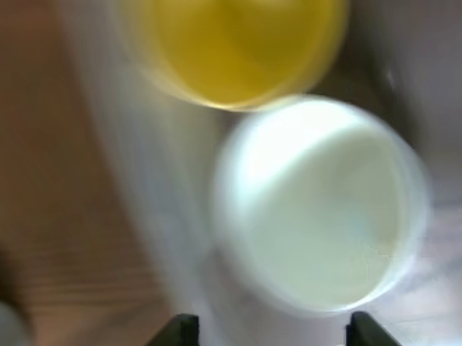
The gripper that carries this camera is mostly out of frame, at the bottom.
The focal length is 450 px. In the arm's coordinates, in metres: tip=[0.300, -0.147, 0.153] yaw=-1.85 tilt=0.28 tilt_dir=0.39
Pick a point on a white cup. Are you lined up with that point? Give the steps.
White cup: at (323, 192)
Going straight down, the gripper lands at: (294, 218)
Gap right in the image ≈ 0.010 m
Gap up in the image ≈ 0.011 m
Image right, in the arm's axes = (cos(yaw), sin(yaw)) = (cos(-1.85), sin(-1.85)) = (-0.276, -0.961)
Image up, in the arm's axes = (-sin(yaw), cos(yaw)) = (0.961, -0.276)
Move = gap right * image right + gap up * image up = 0.010 * (-0.276, -0.961) + 0.011 * (0.961, -0.276) = (0.008, -0.013) m
New position = tip + move = (0.300, -0.147) + (0.008, -0.013) = (0.308, -0.160) m
Distance to move = sqrt(0.008^2 + (-0.013)^2) = 0.015 m
Lined up (within 0.02 m)? 0.015 < 0.02, so yes
